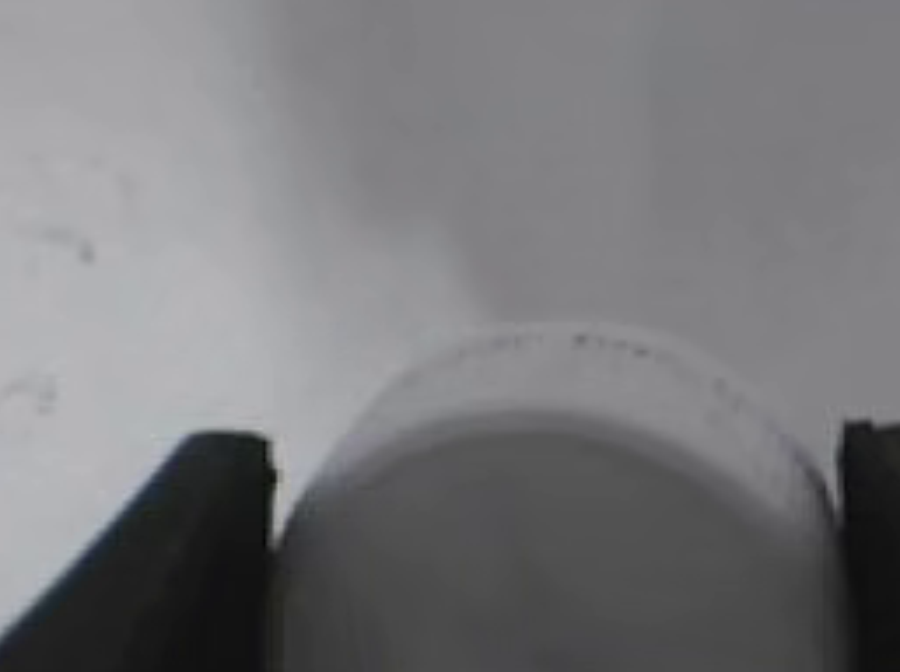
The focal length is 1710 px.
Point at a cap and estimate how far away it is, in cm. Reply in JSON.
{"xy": [558, 628], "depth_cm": 10.9}
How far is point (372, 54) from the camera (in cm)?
15.3
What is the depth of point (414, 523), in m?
0.11
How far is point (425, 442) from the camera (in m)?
0.11
